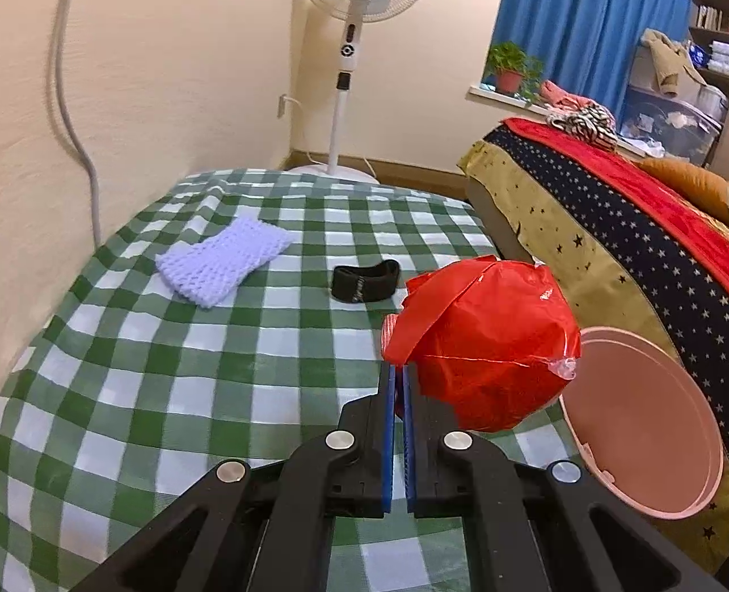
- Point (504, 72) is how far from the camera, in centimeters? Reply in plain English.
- Point (504, 72) lies at roughly 143.1cm from the camera.
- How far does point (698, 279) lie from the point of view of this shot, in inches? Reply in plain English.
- The camera sees point (698, 279) at a depth of 11.4in.
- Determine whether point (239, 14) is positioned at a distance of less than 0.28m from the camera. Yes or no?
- no
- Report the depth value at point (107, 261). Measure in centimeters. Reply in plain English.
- Point (107, 261) lies at roughly 29.3cm from the camera.
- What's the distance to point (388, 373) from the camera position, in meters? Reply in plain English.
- In camera coordinates, point (388, 373) has a depth of 0.115m.
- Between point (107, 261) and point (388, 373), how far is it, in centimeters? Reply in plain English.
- distance from point (388, 373) to point (107, 261) is roughly 33.7cm
